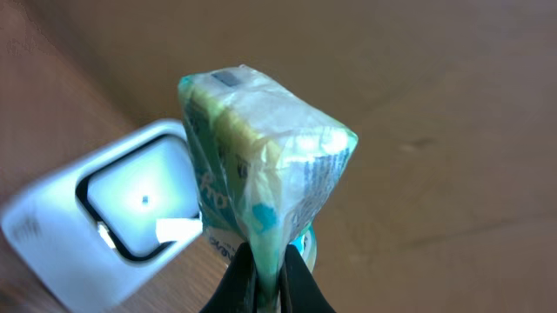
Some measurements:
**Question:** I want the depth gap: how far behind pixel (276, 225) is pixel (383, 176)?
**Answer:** 17.3 centimetres.

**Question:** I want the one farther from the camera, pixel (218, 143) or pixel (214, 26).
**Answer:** Pixel (214, 26).

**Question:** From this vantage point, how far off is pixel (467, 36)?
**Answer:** 17.7 centimetres.

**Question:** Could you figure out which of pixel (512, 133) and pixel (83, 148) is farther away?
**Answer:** Pixel (83, 148).

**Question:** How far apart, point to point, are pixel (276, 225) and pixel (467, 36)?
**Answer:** 18.2 centimetres.

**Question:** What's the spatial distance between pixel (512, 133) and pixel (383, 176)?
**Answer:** 9.6 centimetres.

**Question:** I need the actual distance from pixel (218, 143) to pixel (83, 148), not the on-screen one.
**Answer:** 21.8 centimetres.

